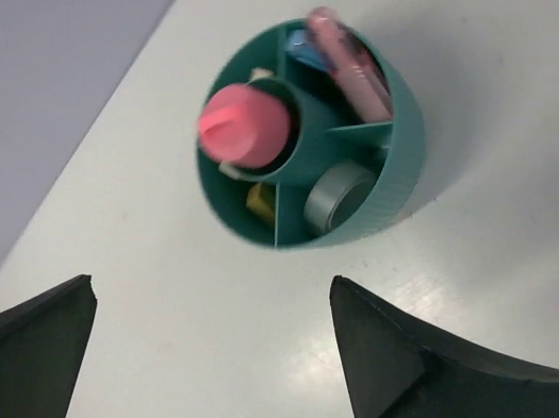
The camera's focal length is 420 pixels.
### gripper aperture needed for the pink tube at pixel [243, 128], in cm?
Around 4.8 centimetres.

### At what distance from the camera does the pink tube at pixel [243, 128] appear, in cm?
Around 21.1 centimetres.

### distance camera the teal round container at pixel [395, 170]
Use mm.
Around 238 millimetres.

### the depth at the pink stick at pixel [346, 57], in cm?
Around 24.0 centimetres.

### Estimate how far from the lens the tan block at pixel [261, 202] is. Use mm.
Around 316 millimetres.

